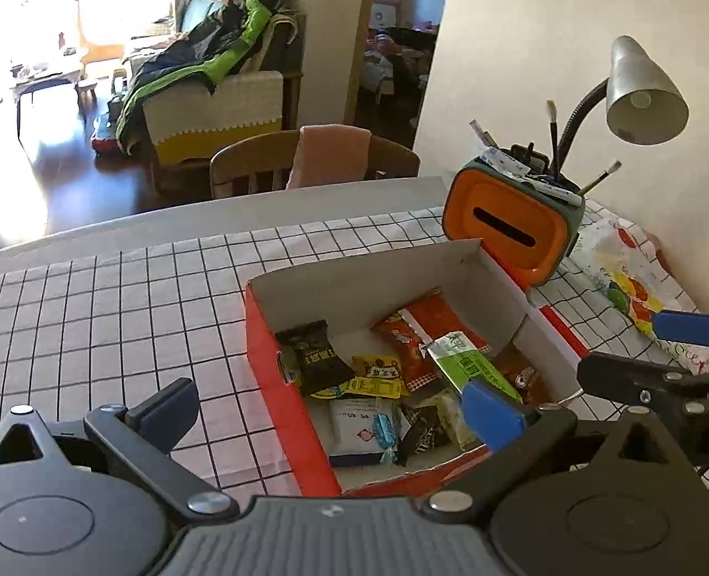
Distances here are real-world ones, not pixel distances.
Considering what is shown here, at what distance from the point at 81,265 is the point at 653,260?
100.4 centimetres

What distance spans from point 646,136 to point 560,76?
0.392 meters

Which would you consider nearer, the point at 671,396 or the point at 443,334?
the point at 671,396

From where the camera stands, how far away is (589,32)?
678mm

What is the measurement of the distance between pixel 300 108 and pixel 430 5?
102.93 inches

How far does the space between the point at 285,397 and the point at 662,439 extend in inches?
10.54

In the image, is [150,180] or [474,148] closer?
[474,148]

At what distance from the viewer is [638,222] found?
728 mm

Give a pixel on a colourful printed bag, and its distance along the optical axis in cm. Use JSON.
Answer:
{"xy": [627, 275], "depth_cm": 61.8}

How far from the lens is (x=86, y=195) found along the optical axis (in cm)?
191.8

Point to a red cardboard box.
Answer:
[281, 401]

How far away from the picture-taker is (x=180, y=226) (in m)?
0.566

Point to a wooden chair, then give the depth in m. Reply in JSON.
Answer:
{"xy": [281, 159], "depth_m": 0.818}

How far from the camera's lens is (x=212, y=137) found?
1.810m

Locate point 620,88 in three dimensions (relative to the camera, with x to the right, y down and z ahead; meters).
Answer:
(0.377, -0.275, 0.436)

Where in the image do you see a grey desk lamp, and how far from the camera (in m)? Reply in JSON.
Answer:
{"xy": [643, 93], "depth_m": 0.444}

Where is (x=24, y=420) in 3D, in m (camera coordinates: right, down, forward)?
(-0.077, 0.032, 0.070)

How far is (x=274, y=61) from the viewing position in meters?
1.824

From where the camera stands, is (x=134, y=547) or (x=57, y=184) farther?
(x=57, y=184)

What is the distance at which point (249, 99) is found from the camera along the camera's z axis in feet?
5.765

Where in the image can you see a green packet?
[473,368]

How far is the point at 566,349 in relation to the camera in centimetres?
36.8
